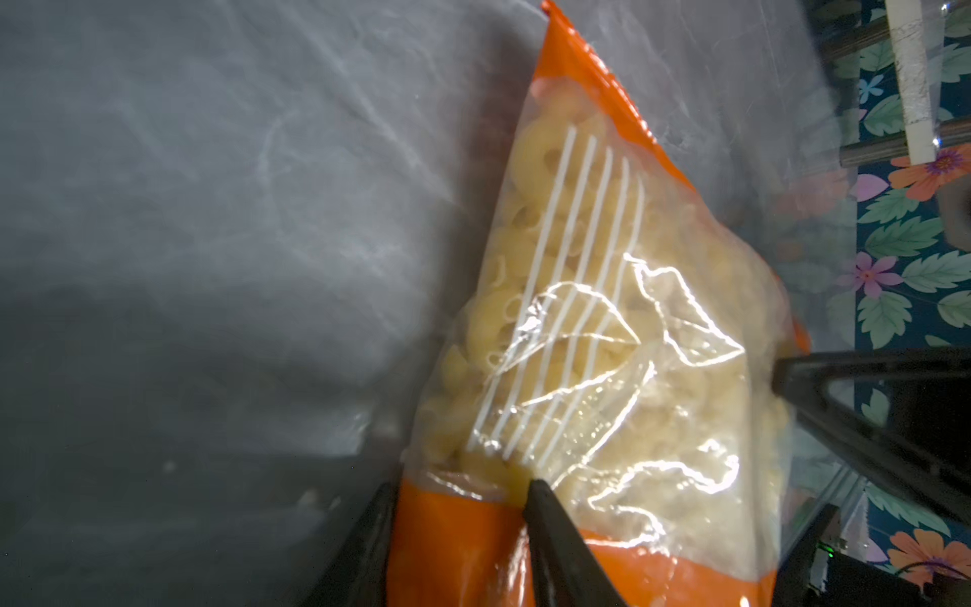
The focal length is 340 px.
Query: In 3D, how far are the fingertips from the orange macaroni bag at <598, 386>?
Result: Roughly 4.8 centimeters.
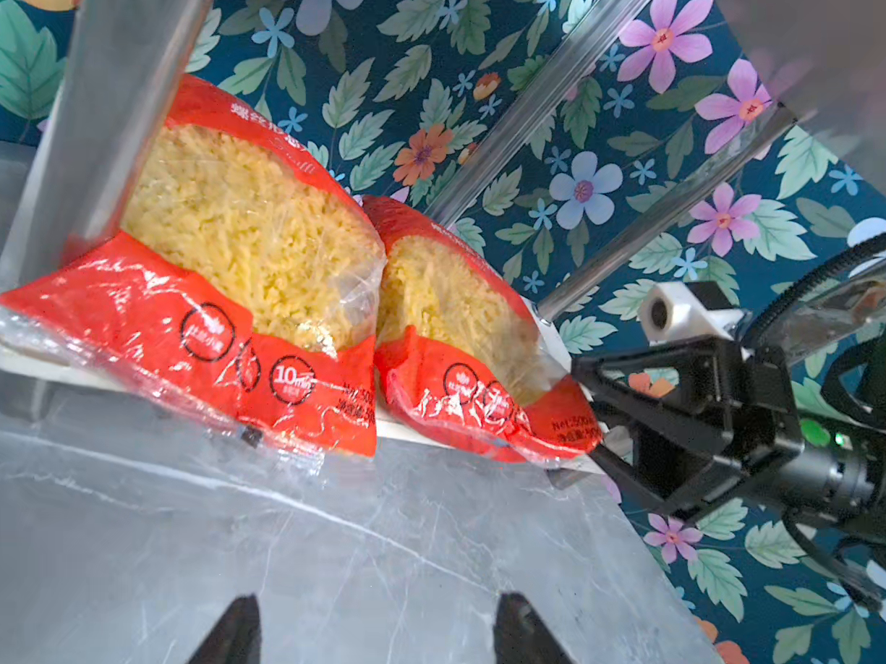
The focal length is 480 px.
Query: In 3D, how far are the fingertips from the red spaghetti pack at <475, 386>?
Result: Roughly 19.5 centimeters.
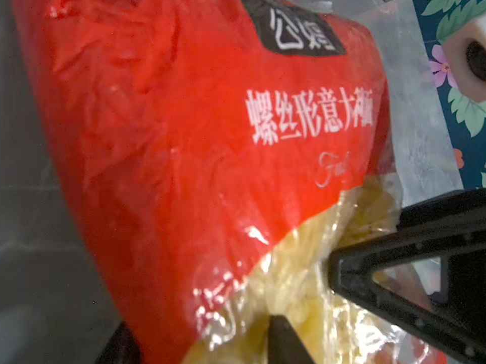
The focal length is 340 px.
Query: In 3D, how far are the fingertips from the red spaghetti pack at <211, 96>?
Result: Roughly 6.3 centimeters.
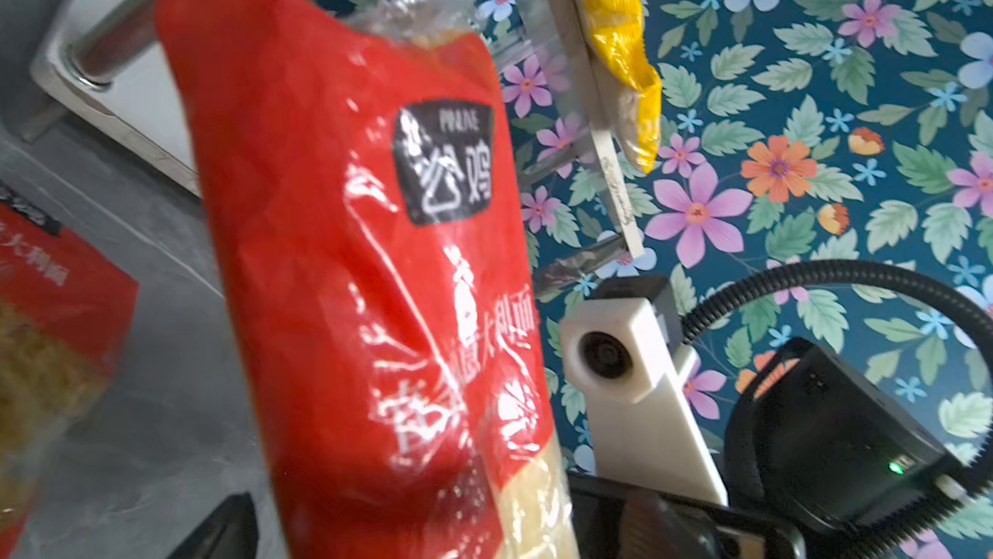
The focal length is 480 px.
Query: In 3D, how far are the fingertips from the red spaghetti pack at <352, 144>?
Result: Roughly 7.0 centimeters.
